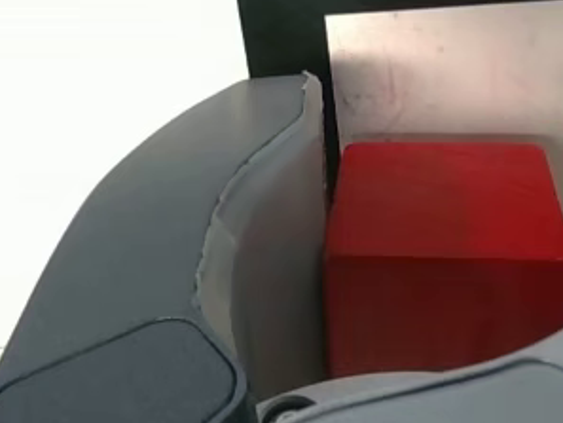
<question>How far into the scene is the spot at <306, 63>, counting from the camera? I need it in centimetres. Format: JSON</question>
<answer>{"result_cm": 15.7}</answer>
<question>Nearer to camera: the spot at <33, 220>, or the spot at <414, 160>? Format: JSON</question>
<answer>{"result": "spot at <414, 160>"}</answer>
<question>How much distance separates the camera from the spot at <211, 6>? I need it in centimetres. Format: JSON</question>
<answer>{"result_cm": 15.4}</answer>
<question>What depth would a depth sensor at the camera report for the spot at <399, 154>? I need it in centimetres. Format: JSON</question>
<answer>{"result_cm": 14.4}</answer>
